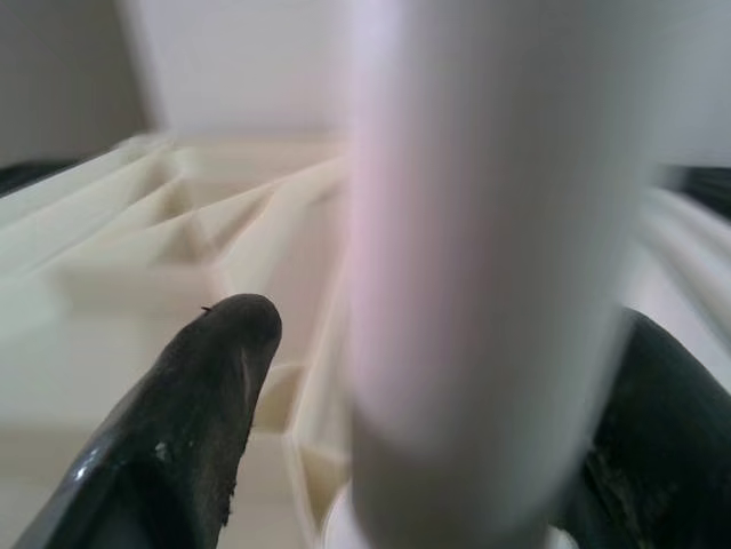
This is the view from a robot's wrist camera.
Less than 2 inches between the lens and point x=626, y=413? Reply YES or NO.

NO.

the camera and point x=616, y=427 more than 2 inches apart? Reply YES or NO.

YES.

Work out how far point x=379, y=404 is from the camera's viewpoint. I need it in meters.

About 0.066 meters.

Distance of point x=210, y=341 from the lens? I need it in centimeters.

Roughly 7.3 centimeters from the viewpoint.

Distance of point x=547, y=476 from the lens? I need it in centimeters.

Approximately 6.5 centimeters.

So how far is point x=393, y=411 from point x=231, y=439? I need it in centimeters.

Roughly 2.5 centimeters.

